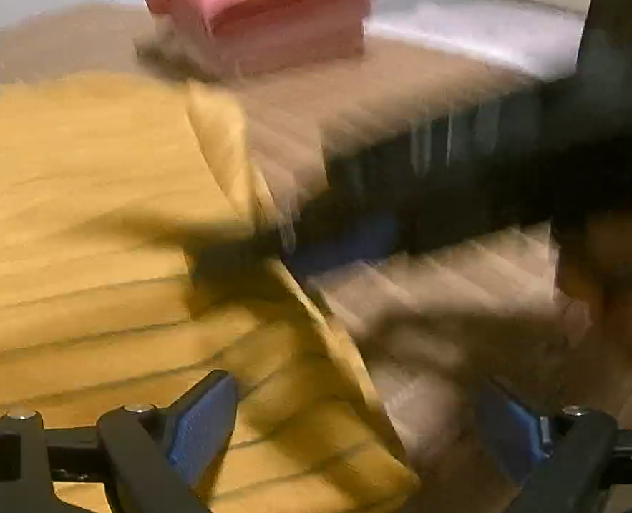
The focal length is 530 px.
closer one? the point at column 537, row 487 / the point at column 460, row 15 point at column 537, row 487
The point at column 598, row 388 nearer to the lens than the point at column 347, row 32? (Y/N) Y
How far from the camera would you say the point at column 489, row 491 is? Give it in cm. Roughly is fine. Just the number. 17
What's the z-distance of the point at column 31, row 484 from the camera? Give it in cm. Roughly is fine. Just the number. 7
